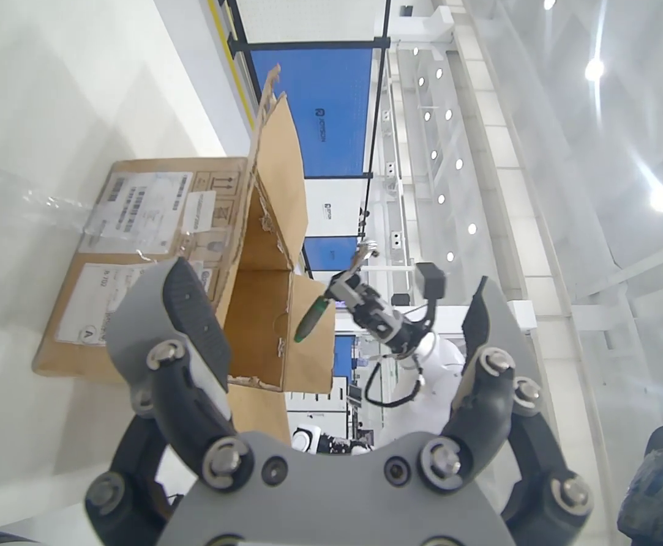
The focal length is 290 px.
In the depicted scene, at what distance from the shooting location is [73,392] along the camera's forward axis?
27.8 centimetres

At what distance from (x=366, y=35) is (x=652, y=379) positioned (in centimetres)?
554.9

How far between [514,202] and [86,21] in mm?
5804

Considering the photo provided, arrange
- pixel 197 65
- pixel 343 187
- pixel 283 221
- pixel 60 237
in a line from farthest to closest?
pixel 343 187, pixel 197 65, pixel 283 221, pixel 60 237

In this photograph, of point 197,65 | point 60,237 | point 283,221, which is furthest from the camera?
point 197,65

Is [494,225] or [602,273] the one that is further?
[494,225]

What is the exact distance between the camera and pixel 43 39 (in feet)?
0.757

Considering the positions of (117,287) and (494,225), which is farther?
(494,225)

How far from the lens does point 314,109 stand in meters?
2.534

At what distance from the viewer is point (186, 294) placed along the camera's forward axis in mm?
98

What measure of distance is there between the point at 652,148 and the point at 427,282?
5.157 meters

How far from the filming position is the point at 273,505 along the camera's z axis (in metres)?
0.053

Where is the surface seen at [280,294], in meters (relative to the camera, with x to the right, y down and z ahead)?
(-0.100, 0.042, 0.586)

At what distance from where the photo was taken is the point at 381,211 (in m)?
6.747

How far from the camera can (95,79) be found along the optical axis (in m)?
0.291

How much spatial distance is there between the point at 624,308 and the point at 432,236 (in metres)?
3.621

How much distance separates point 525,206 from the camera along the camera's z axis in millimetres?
4862

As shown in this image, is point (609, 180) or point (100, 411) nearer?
point (100, 411)

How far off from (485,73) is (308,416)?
267.84 inches

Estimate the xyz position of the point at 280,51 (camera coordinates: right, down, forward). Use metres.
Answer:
(-0.382, -1.650, 2.088)

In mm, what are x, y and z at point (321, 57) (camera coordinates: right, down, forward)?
(-77, -1628, 2123)

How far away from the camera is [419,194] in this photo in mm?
6820

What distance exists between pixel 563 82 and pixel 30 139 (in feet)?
20.606
